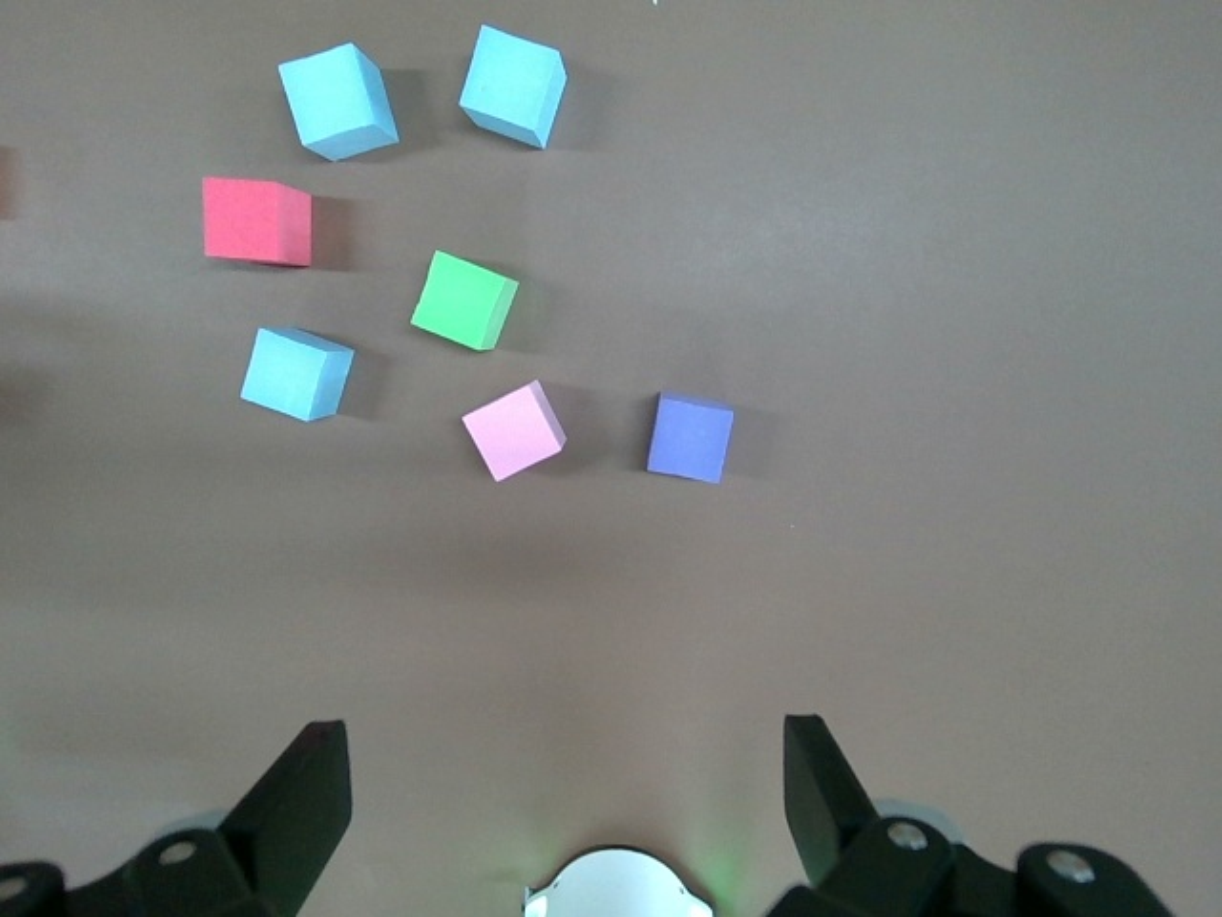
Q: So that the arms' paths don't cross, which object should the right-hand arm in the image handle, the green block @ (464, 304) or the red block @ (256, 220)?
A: The green block.
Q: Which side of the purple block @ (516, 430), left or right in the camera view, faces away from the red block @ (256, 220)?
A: Right.
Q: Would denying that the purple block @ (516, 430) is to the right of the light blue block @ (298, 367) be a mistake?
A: Yes.
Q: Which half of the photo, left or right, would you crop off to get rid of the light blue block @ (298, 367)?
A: Left.
